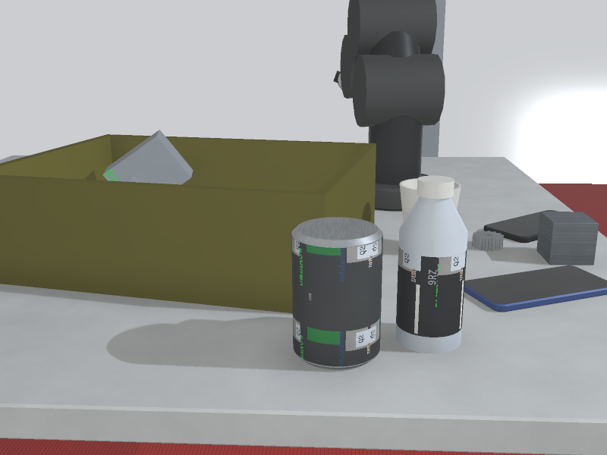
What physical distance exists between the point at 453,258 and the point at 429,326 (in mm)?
62

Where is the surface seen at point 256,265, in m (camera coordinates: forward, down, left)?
(0.643, 0.036, 0.045)

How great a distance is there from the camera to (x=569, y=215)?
79.0cm

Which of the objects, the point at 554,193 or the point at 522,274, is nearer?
the point at 522,274

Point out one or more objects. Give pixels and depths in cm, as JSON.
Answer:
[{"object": "cube", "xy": [567, 238], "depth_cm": 76.5}, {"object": "can", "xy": [337, 291], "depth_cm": 51.5}]

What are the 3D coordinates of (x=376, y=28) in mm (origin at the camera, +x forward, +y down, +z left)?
(1000, -299, -110)

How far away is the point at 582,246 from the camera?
76.7 centimetres

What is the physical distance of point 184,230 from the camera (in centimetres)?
65.3

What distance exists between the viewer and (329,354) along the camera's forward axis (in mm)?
531

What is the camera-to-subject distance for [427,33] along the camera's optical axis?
1012 mm

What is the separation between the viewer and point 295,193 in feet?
2.011

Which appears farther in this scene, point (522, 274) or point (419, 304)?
point (522, 274)

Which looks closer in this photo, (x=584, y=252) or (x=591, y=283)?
(x=591, y=283)

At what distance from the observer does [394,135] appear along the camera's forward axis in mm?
1007

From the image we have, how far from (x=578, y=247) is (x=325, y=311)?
1.279 ft

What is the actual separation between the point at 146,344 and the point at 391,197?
20.49 inches

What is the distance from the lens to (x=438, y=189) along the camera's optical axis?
1.766 ft

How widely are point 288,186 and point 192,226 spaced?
290mm
